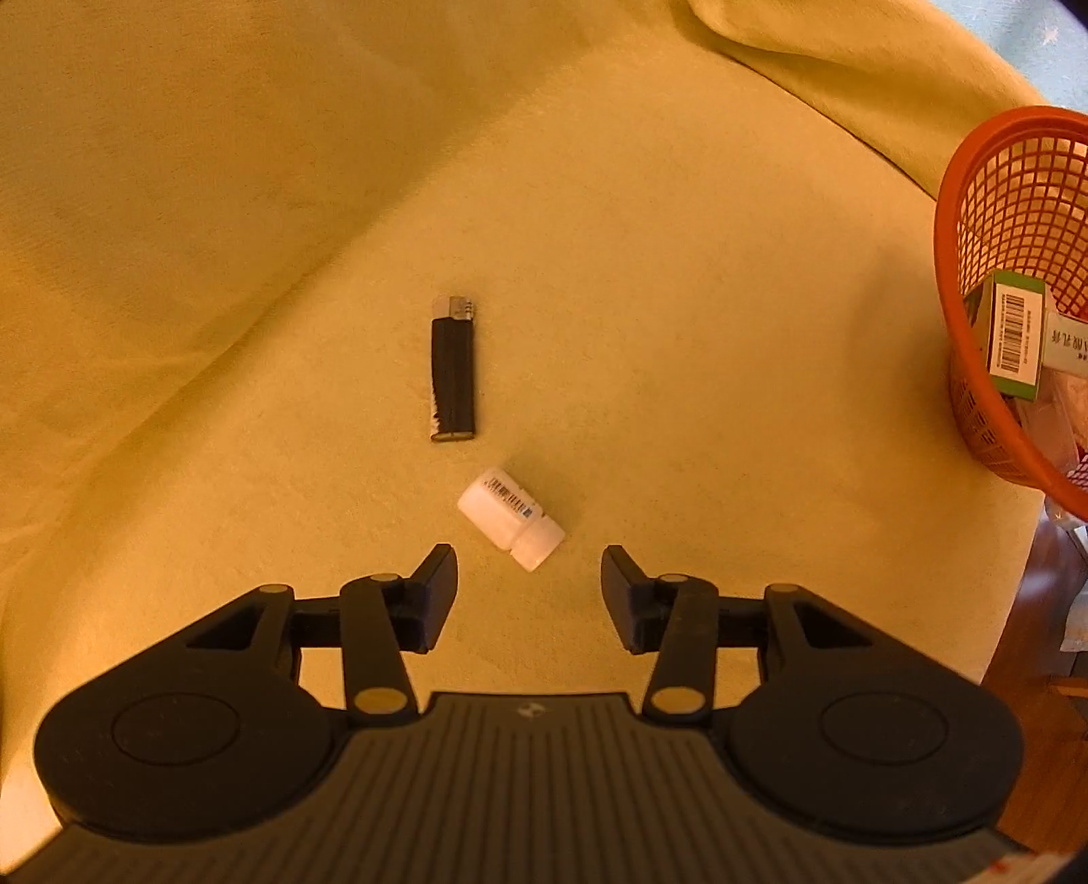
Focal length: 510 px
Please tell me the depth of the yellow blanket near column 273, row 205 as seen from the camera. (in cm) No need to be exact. 26 cm
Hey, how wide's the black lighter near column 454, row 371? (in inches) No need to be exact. 1 in
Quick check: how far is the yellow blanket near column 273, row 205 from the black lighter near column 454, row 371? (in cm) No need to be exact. 16 cm
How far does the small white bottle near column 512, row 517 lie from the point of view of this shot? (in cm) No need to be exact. 25 cm
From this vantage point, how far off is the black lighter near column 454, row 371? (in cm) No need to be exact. 28 cm
